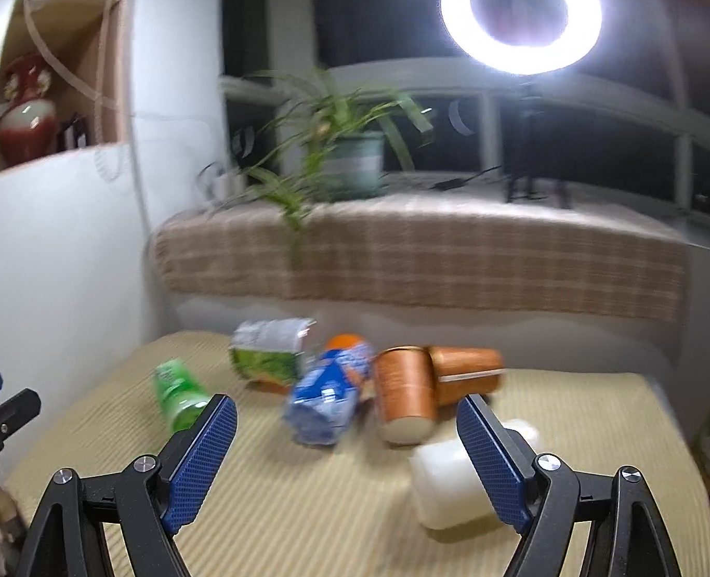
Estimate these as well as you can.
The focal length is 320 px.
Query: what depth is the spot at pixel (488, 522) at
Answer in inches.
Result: 7.5 in
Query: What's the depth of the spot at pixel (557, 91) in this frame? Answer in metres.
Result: 0.800 m
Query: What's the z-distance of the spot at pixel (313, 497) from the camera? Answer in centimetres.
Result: 23.2 cm
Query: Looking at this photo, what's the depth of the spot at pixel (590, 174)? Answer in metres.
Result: 0.883 m
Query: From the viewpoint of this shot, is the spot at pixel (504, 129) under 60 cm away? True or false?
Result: false
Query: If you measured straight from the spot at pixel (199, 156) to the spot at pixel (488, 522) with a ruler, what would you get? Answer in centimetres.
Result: 83.3 cm
